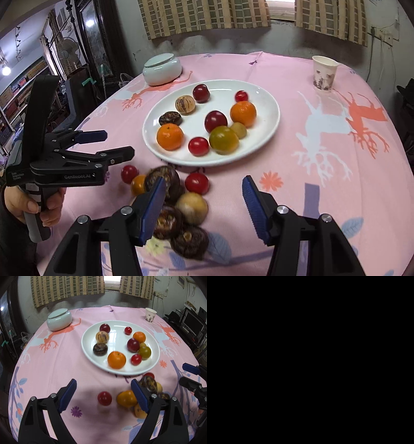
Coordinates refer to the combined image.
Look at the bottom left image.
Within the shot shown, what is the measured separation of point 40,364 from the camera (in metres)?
0.20

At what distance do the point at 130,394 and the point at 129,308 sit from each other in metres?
0.62

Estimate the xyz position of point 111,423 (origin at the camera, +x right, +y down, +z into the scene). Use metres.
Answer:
(0.017, 0.137, 0.124)

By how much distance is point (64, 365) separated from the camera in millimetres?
208

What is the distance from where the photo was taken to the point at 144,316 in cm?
43.4

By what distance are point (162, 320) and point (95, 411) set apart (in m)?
0.70

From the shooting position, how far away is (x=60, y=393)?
7.4cm

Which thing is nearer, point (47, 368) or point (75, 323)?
point (47, 368)

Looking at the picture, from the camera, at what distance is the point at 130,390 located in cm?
14.3

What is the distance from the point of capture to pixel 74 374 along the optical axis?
0.19 metres

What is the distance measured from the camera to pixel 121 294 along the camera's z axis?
0.75m

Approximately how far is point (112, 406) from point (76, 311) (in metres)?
0.57

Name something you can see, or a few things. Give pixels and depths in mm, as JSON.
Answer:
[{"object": "white plate", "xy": [85, 348], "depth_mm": 218}, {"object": "paper cup", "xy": [150, 314], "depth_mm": 343}, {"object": "red tomato", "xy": [104, 398], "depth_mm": 141}, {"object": "pale lidded jar", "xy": [59, 318], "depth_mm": 289}, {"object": "yellow-orange fruit", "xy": [126, 398], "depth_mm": 133}]

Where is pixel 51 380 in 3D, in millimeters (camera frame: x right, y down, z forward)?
(-143, 60, 176)

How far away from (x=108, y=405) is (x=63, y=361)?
17.3 cm

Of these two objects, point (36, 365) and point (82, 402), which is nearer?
point (82, 402)

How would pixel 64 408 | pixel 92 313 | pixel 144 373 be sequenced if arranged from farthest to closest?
1. pixel 92 313
2. pixel 144 373
3. pixel 64 408

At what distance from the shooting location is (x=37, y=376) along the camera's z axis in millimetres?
175
